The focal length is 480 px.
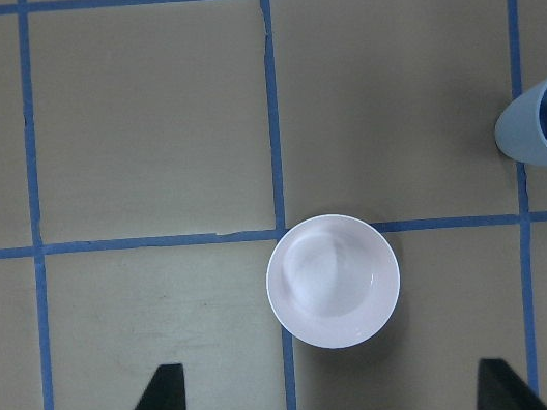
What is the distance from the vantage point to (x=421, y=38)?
46.7 cm

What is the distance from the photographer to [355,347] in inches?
18.70

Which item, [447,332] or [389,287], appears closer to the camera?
[389,287]

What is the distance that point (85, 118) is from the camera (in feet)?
1.583

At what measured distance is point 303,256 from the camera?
47.0cm

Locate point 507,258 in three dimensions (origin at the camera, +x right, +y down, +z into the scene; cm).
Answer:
(23.1, 5.3, 46.7)

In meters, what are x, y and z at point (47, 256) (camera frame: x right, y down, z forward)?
(-0.225, 0.051, 0.486)

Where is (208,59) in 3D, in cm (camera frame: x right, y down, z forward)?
(-6.4, -14.4, 47.7)

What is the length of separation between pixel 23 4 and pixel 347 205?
0.379 meters

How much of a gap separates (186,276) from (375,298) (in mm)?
185

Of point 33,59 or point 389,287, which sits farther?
point 33,59

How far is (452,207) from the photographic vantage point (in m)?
0.469

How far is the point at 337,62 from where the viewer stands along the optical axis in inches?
18.55

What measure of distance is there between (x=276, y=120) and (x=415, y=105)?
0.139m

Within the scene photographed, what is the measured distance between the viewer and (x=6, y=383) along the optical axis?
1.604 ft

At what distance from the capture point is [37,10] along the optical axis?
483mm

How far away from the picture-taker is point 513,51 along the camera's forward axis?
0.464 meters

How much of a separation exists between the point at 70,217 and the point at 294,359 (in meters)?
0.263

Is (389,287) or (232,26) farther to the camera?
(232,26)

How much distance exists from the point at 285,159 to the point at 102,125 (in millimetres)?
185

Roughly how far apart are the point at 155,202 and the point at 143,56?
0.145 metres
